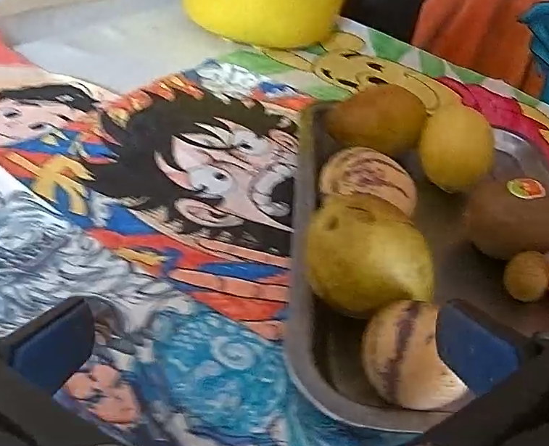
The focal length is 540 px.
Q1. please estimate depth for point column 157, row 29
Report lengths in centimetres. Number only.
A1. 53.3

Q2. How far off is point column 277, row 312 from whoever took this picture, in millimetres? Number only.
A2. 246

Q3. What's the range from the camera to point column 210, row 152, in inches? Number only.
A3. 13.6

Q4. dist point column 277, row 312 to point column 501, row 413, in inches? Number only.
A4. 7.0

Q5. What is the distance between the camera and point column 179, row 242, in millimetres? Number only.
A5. 271

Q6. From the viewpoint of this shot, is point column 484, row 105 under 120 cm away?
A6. yes

